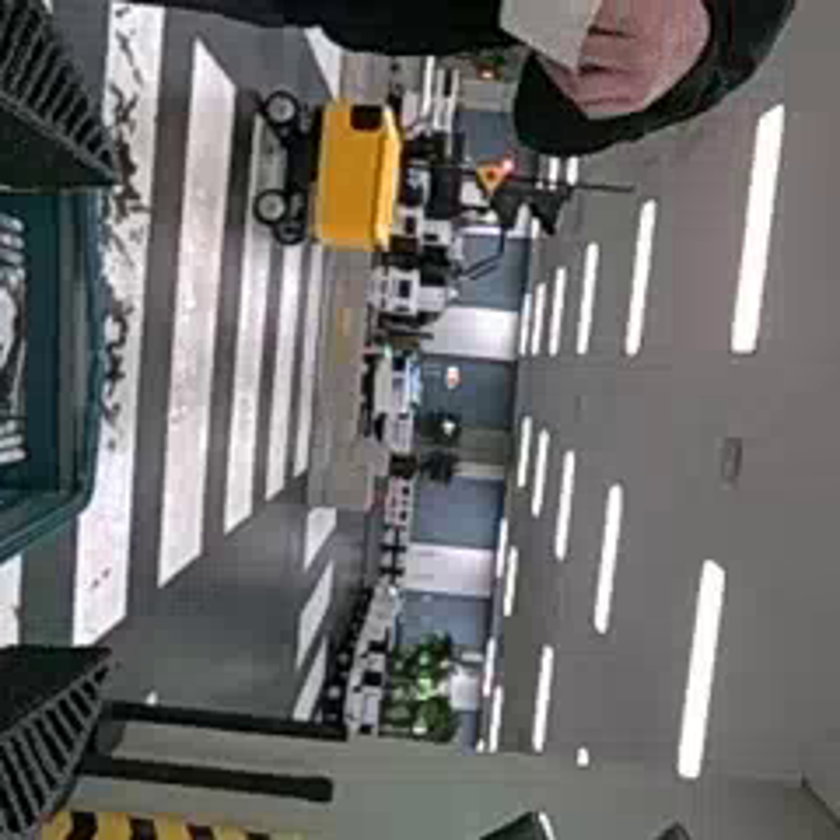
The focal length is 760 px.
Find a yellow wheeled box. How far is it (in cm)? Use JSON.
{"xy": [351, 201], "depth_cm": 412.3}
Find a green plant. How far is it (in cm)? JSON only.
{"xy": [425, 687], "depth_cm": 1048.4}
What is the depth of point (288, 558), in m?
6.009
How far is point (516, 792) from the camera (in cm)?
277.8
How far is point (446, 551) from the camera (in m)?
14.335
